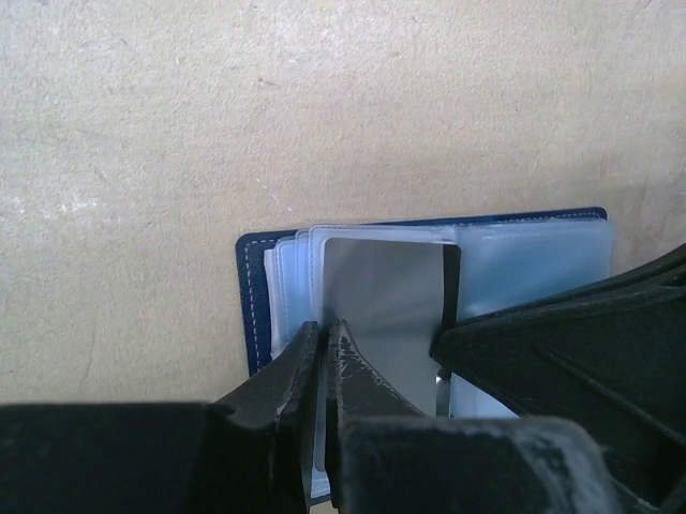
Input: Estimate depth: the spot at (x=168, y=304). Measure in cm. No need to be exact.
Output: It's roughly 14 centimetres from the lens.
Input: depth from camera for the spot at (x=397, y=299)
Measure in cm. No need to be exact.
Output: It's 16 centimetres away.
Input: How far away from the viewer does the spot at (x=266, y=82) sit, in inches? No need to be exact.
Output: Close to 6 inches.
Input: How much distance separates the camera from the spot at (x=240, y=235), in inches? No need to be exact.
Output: Around 6 inches.
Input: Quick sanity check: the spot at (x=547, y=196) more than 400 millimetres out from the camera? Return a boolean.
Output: False
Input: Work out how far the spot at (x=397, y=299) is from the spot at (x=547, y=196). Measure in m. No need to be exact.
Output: Looks like 0.08 metres.
